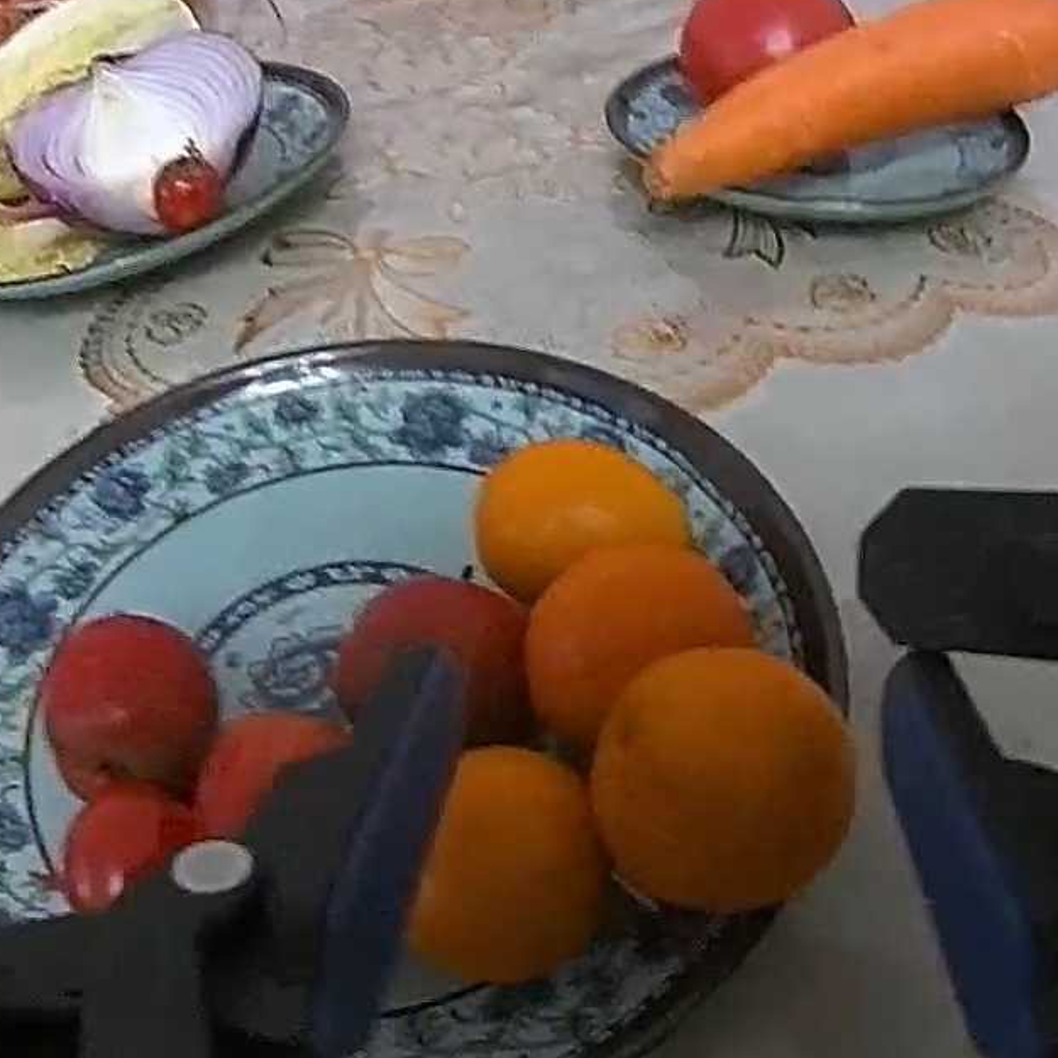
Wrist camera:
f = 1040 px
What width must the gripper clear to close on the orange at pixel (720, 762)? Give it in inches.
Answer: 1.3 in
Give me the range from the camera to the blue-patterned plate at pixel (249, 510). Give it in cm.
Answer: 21.1 cm
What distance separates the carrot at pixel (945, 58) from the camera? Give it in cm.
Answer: 31.1 cm
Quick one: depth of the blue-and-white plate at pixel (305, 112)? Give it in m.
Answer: 0.368 m
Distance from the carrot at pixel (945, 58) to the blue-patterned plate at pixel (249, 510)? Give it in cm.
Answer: 24.5 cm
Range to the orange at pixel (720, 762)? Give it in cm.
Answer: 12.0 cm
